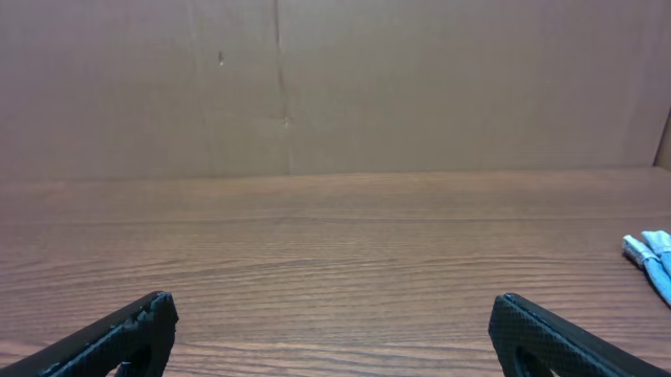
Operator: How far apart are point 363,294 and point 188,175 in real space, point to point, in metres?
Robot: I get 0.456 m.
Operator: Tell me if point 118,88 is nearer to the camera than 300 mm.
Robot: nope
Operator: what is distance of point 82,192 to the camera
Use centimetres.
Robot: Roughly 62.3 cm.
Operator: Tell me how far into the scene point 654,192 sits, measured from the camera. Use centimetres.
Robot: Its depth is about 52.1 cm.
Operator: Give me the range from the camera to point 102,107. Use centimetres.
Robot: Roughly 61.2 cm from the viewpoint.
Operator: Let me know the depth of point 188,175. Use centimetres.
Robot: The camera is 65.9 cm from point 188,175.
